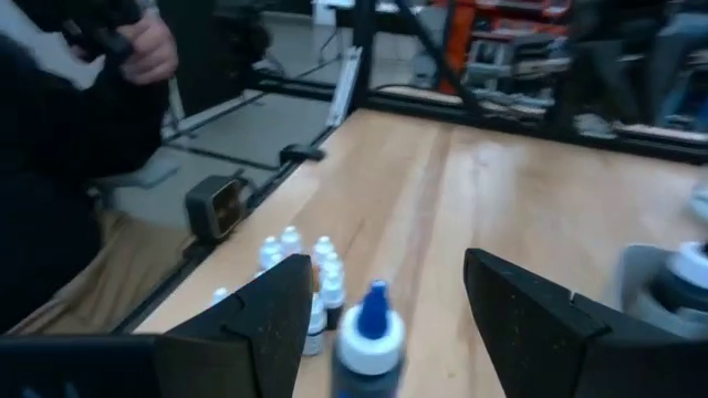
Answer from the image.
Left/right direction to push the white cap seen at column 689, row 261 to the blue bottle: left.
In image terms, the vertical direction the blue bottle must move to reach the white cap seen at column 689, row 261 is up.
